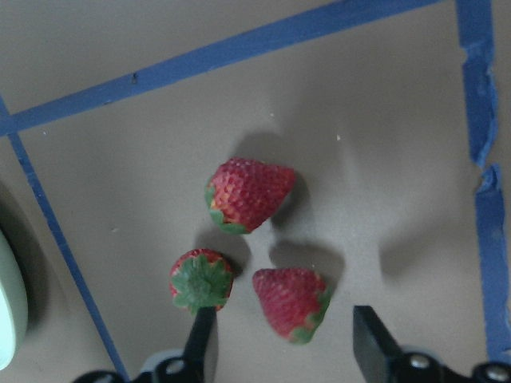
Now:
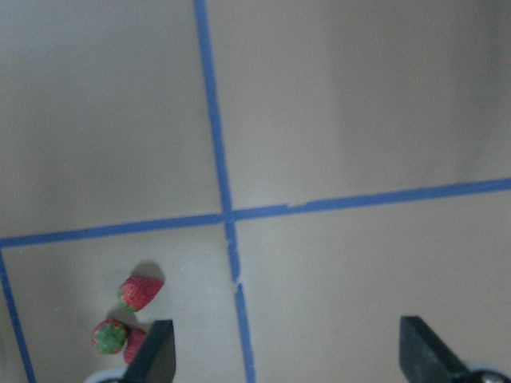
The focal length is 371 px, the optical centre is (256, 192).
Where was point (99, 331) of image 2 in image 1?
[180, 270]
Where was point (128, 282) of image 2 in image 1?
[223, 171]
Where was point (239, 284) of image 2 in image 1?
[489, 168]
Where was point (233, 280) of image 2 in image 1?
[474, 158]
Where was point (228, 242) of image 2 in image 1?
[470, 50]
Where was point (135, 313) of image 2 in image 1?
[245, 237]
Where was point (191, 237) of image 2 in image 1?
[361, 53]
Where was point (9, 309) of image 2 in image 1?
[51, 231]
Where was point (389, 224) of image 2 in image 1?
out of view
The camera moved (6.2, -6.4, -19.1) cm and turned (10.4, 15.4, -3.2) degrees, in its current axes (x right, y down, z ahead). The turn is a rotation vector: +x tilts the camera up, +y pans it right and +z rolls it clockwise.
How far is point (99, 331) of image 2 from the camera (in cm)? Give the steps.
Same point in image 1: (180, 270)
Lens distortion: small
With the camera's turn undone = (180, 270) rotated by (-10.4, -15.4, 3.2) degrees = (51, 349)
Shift in x = 51 − 99 = -48 px
Pixels from centre = 51 − 256 = -205 px
Depth = (focal length × move right − pixels from centre × move ahead) ÷ shift = (371 × 6.2 − (-205) × (-19.1)) ÷ (-48) = (2300.2 − 3915.5) ÷ (-48) = -1615.3 ÷ (-48) = 33.7 cm
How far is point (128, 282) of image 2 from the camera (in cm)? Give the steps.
Same point in image 1: (223, 171)
Lens distortion: small
With the camera's turn undone = (223, 171) rotated by (-10.4, -15.4, 3.2) degrees = (116, 235)
Shift in y = 235 − 282 = -47 px
Pixels from centre = 235 − 192 = 43 px
Depth = (focal length × move down − pixels from centre × move ahead) ÷ shift = (371 × (-6.4) − 43 × (-19.1)) ÷ (-47) = (-2374.4 − (-821.3)) ÷ (-47) = -1553.1 ÷ (-47) = 33.0 cm
